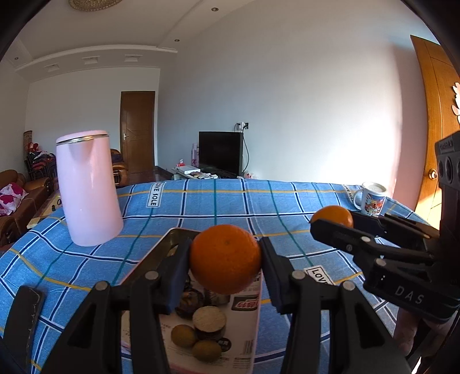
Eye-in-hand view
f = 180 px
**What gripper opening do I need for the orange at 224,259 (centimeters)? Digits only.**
4.3

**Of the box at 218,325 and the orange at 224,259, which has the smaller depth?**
orange

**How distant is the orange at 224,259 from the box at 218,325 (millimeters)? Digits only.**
98

